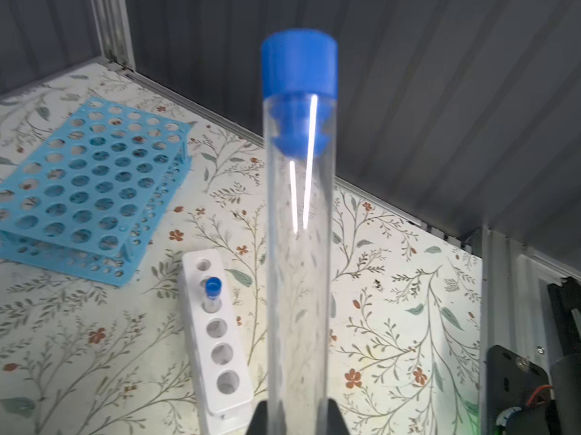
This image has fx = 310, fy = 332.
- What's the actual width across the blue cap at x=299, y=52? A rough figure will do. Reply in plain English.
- Looks like 15 millimetres.
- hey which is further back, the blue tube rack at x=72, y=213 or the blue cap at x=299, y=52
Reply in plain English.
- It's the blue tube rack.
